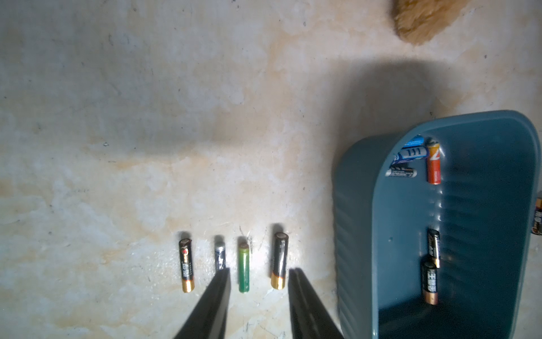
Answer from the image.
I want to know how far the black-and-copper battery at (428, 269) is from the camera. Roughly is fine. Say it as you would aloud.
Twenty-two centimetres
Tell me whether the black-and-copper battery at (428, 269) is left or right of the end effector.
Right
